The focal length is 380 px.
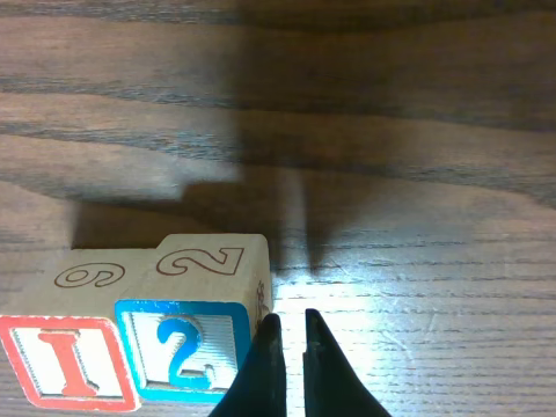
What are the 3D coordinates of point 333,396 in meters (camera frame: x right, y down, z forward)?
(0.009, 0.029, 0.058)

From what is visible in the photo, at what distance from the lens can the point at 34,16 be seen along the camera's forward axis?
8.8 centimetres

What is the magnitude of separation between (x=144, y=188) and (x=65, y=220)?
28mm

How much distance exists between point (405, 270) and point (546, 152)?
4.5 cm

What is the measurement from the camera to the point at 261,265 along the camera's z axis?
0.319ft

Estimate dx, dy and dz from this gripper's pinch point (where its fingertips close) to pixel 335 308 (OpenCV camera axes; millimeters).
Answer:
(16, -5, 17)

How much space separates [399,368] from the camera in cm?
11.8

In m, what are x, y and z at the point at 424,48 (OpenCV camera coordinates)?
(0.032, -0.035, 0.082)

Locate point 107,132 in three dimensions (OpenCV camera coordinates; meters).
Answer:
(-0.044, -0.020, 0.097)

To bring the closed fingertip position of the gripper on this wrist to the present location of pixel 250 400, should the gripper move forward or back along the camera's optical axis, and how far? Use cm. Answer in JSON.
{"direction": "back", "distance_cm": 3.7}

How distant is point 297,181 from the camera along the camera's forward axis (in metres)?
0.097

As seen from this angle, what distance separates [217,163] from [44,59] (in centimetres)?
4.8

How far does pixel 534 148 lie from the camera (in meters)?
0.087

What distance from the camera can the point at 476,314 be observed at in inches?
4.22

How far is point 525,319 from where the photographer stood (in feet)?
0.348

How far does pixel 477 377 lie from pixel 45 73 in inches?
5.89

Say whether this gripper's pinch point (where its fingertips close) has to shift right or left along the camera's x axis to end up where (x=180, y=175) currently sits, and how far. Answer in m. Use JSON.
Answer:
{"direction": "left", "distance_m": 0.027}

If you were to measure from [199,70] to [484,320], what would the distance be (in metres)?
0.104

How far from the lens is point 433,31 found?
0.263 feet

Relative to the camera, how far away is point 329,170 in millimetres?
95

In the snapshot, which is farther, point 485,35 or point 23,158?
point 23,158

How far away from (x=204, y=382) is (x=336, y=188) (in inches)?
2.24

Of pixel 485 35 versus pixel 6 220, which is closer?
pixel 485 35

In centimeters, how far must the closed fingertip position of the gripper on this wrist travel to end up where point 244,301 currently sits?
2.3
